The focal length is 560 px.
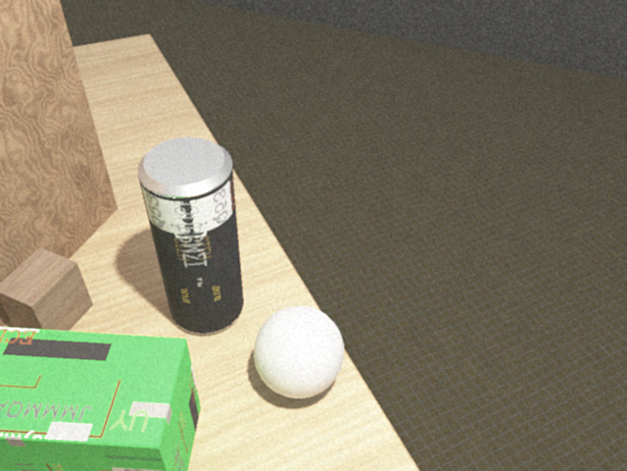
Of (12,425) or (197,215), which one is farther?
(197,215)

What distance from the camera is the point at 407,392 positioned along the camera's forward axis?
139.2cm

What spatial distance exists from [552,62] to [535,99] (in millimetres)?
347

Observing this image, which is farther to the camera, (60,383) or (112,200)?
(112,200)

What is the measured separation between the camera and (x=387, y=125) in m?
2.224

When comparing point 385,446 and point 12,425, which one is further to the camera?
point 385,446

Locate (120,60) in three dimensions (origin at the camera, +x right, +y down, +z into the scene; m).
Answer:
(-0.228, -0.207, 0.667)

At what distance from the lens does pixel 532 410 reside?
4.488 ft

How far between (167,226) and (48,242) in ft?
0.478

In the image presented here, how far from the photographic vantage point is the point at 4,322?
0.394 metres

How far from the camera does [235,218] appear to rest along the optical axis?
34.6cm

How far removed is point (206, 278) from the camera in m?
0.351

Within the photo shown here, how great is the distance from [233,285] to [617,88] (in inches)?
103.34

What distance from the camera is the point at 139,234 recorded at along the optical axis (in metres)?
0.463

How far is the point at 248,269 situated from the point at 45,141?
169 mm

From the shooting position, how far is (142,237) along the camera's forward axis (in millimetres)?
460

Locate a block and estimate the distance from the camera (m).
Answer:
[45,292], 0.359 m

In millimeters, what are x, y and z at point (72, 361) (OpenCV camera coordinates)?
(-124, 65, 289)
